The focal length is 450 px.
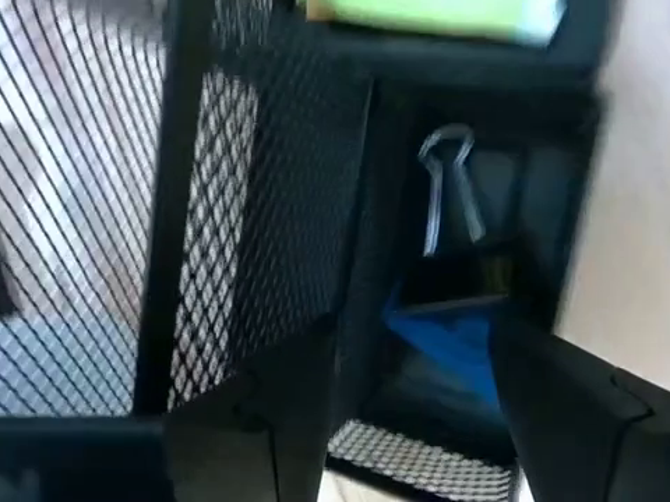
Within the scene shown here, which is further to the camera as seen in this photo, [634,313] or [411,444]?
[411,444]

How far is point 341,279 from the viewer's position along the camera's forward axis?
0.13 metres

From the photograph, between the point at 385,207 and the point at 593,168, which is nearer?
the point at 593,168

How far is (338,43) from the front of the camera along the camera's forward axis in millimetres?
119

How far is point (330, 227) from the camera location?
12.9cm

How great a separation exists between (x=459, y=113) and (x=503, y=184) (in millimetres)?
24

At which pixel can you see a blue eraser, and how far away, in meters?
(447, 339), 0.125 meters

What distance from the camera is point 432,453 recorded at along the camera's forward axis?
0.14m

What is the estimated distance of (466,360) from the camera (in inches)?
4.81

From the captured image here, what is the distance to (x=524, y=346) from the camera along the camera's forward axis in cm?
8.4

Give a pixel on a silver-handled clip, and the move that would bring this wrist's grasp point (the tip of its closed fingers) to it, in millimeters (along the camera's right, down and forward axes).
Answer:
[447,188], offset (13, -39, 25)

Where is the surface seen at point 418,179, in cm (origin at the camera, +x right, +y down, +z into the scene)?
(2.6, -2.2, 13.7)

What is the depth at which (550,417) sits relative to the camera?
0.07m

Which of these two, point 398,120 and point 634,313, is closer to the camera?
point 634,313

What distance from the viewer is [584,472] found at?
0.06 meters

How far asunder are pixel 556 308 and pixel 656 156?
0.154 feet

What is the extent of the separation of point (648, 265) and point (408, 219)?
0.220ft

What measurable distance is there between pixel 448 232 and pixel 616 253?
0.05m

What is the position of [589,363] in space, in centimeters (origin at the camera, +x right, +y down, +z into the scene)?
(4.3, 1.9, 7.3)
